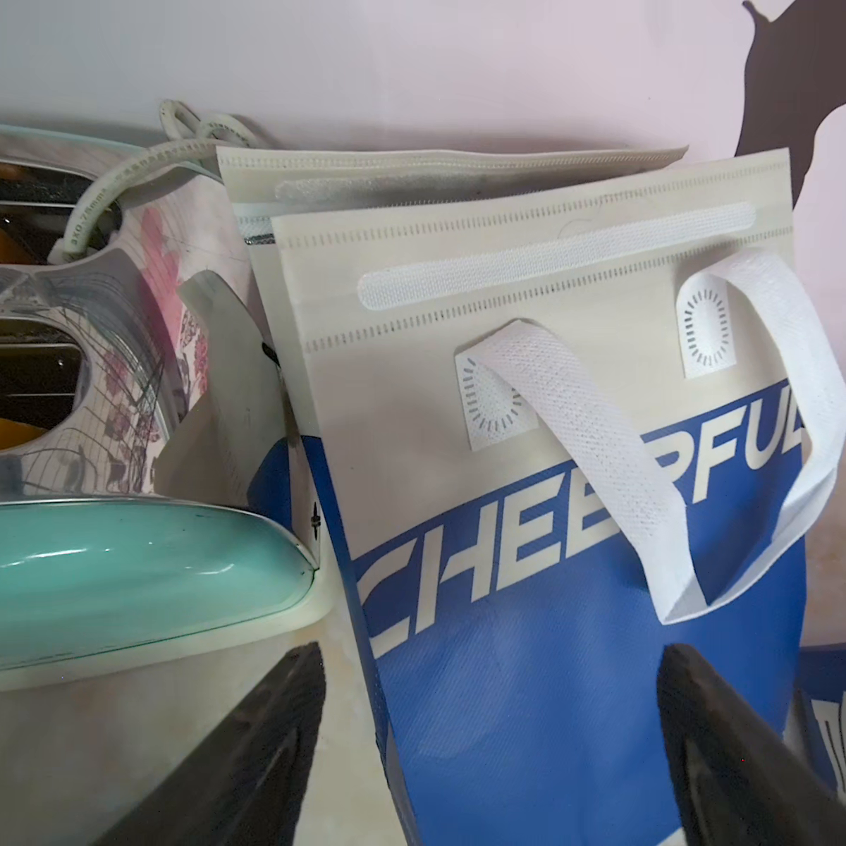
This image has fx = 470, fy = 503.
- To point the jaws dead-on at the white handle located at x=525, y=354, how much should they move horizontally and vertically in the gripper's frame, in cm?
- right by 1.1 centimetres, up by 3.9 centimetres
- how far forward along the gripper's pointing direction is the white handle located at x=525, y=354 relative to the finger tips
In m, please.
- about 0.066 metres
